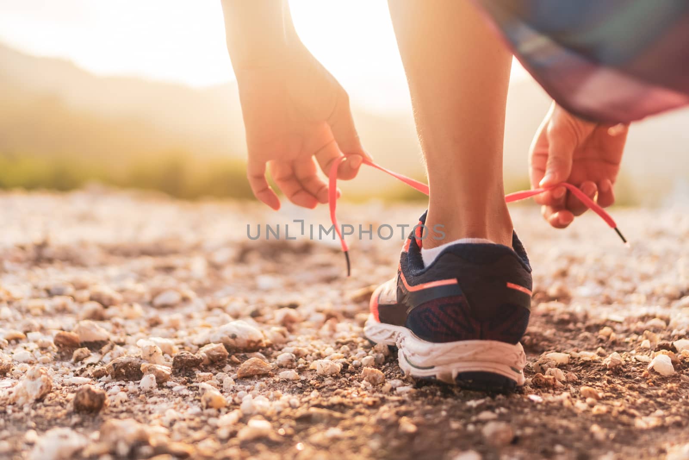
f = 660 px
the running shoe broader than 5 cm
A) Yes
B) No
A)
Tell me the actual length of the white stone seen at (234, 336).
A) 4.7 cm
B) 9.0 cm
C) 2.4 cm
A)
